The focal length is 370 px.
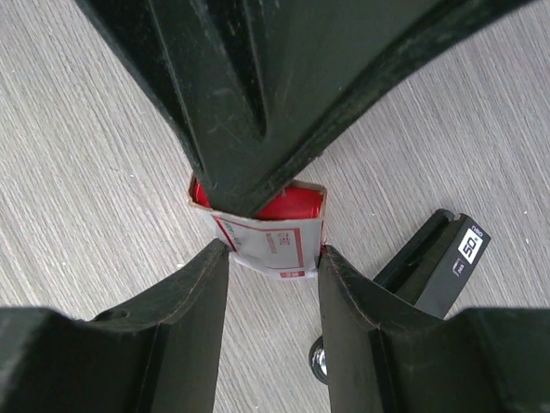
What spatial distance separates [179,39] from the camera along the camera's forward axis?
0.220ft

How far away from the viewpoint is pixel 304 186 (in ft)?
0.33

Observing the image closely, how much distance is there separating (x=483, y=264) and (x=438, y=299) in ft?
0.26

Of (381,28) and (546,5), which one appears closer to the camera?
(381,28)

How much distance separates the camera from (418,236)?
26.1 centimetres

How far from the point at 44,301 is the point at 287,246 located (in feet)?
0.69

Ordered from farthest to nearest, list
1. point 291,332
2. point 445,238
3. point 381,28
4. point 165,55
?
point 291,332
point 445,238
point 165,55
point 381,28

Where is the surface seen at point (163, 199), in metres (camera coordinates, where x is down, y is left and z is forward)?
(-0.005, 0.077, 0.253)

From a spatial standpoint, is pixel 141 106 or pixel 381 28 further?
pixel 141 106

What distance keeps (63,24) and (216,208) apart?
0.23 meters

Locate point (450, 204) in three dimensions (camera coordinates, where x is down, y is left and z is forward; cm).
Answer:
(-0.2, -13.0, 26.7)

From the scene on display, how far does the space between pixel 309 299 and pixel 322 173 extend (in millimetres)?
90

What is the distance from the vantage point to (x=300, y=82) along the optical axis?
6.1 cm

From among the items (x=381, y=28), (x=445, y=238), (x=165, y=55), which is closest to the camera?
(x=381, y=28)

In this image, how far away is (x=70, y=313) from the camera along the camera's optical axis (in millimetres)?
250

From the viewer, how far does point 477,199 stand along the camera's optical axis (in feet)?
0.88

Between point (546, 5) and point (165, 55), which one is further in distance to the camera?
point (546, 5)

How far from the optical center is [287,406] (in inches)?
10.32

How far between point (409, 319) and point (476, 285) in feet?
0.78

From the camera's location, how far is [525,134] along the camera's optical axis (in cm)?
27.0

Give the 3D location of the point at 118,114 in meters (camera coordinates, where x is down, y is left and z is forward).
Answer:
(-0.063, 0.107, 0.249)

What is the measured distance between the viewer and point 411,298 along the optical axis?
0.22 metres

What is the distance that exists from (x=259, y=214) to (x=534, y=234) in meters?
0.27
